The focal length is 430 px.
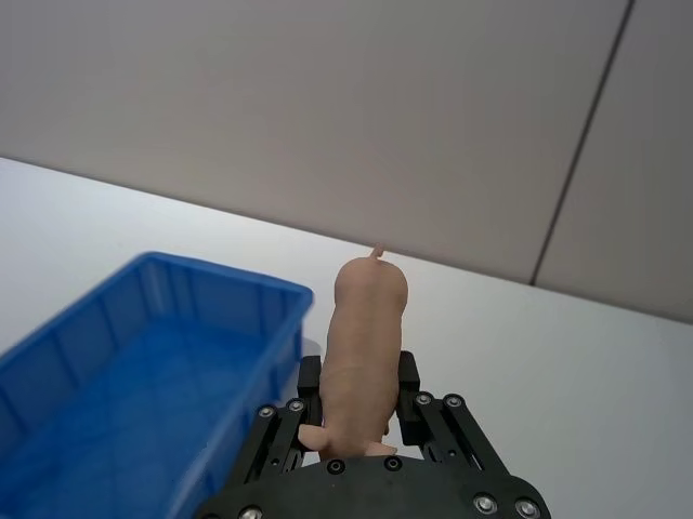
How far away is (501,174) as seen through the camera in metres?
0.472

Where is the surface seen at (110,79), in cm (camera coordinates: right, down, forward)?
(-33.4, -25.9, 60.4)

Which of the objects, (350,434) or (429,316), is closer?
(350,434)

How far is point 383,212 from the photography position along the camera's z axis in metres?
0.550

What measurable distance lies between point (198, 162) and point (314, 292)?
0.941 ft

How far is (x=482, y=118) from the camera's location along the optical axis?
45.1cm

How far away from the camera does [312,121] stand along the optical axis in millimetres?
524

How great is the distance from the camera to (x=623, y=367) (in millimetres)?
407

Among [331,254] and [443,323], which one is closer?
[443,323]

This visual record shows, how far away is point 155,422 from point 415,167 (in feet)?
1.228

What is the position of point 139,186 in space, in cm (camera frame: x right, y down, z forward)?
(-33.4, -12.0, 69.0)

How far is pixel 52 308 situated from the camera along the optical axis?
44.3cm

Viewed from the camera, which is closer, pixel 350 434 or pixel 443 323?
pixel 350 434

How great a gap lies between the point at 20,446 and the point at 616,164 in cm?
57.0

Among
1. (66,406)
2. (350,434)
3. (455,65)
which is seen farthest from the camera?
(455,65)

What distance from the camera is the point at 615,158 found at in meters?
0.423

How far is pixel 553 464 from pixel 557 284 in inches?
9.80

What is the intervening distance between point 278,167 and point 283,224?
0.283 feet

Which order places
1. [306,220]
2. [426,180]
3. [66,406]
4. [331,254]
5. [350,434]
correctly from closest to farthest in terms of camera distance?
1. [350,434]
2. [66,406]
3. [426,180]
4. [331,254]
5. [306,220]

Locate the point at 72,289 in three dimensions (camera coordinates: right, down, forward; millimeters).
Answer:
(-304, 33, 472)

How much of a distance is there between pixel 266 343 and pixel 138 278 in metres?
0.134

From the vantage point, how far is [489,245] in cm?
51.9

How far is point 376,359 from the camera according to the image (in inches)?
5.89
